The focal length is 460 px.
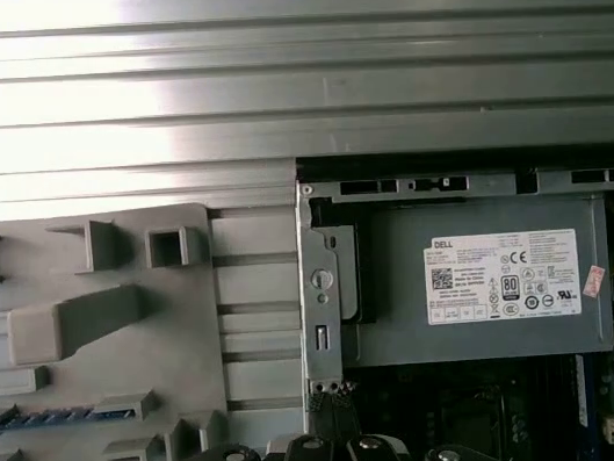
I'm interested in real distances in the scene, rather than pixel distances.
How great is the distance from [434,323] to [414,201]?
61 mm

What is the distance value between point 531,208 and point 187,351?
27.4 centimetres

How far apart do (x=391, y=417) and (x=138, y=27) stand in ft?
1.248

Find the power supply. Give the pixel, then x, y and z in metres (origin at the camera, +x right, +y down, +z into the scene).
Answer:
(478, 297), at (0.085, 0.033, 0.227)

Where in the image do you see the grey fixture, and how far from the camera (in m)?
(166, 344), 0.369 m

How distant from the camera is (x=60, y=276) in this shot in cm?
36.7

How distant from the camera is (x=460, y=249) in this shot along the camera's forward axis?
8.93 inches

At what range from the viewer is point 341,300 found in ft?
0.695

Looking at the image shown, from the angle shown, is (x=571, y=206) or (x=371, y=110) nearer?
(x=571, y=206)

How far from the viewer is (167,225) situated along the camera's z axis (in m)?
0.372

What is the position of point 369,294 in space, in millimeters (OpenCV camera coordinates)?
(30, 30, 218)

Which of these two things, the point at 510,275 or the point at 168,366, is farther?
the point at 168,366

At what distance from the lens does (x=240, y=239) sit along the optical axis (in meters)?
0.380

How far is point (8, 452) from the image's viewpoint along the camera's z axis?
1.184ft

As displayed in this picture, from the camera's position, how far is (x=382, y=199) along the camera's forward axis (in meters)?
0.217

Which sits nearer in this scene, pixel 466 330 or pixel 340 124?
pixel 466 330

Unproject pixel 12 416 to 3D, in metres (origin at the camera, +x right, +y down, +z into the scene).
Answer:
(-0.233, 0.147, 0.356)

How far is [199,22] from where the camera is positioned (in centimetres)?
38.3

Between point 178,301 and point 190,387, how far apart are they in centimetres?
7.0
